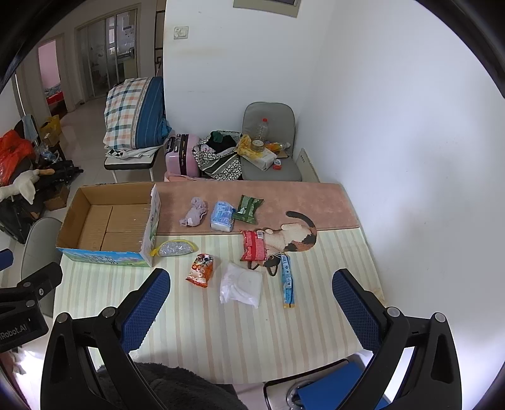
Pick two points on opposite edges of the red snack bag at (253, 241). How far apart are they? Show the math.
Real size ≈ 9.4 cm
Endpoints: (253, 231), (253, 261)
Size in the image = 261 - 231 = 30 px
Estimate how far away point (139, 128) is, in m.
1.062
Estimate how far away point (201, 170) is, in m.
1.233
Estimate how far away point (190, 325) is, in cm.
43.7
